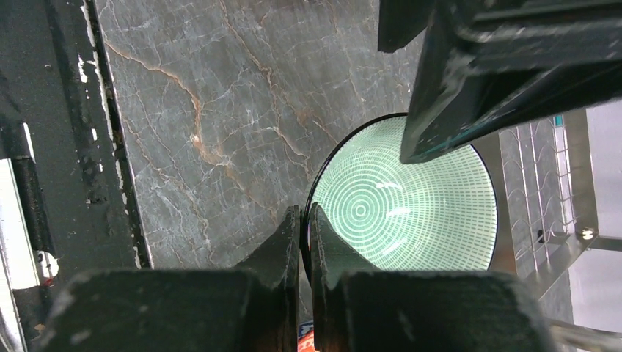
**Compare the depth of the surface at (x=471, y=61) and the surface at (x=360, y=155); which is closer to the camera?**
surface at (x=471, y=61)

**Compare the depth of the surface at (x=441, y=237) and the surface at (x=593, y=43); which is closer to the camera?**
surface at (x=593, y=43)

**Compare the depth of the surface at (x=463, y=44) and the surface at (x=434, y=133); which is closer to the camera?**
surface at (x=463, y=44)

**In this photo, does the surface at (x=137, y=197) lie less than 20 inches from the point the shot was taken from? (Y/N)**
Y

